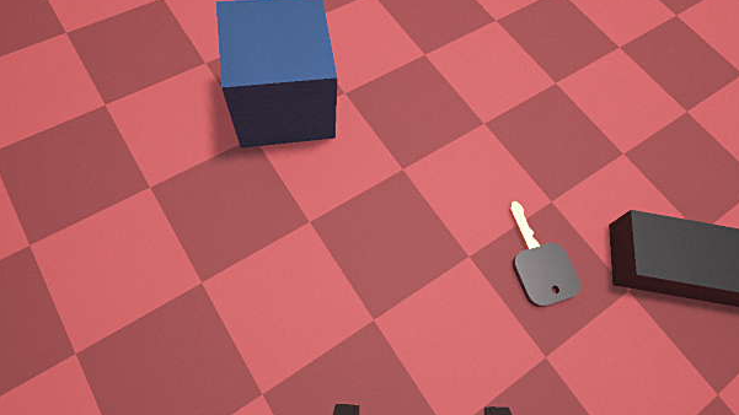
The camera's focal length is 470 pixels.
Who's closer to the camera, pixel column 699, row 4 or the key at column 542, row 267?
The key at column 542, row 267 sits closer.
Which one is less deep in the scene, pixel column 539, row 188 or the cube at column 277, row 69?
That's the cube at column 277, row 69.
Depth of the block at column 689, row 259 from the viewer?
Around 0.217 metres.
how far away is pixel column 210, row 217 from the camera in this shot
Somewhere near 0.226 metres.
